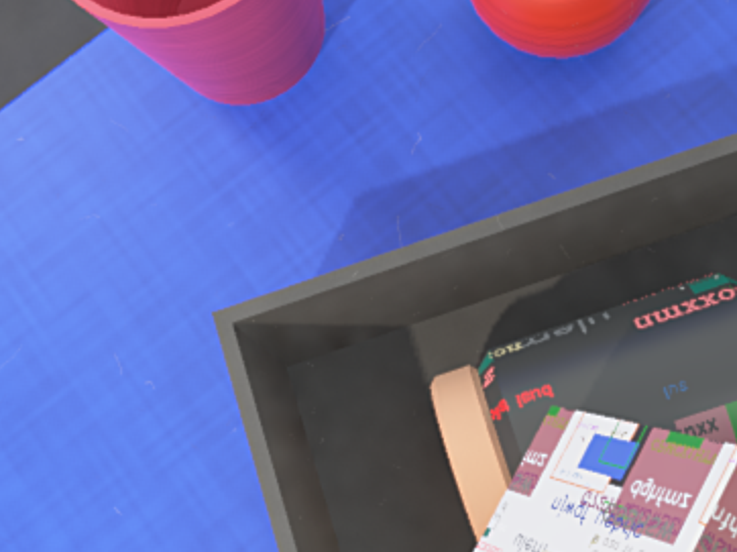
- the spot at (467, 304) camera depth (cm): 46
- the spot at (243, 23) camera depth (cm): 42
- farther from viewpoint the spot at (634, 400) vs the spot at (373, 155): spot at (373, 155)
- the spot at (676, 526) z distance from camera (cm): 28
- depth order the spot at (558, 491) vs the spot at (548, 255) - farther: spot at (548, 255)
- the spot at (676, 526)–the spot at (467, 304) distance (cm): 19
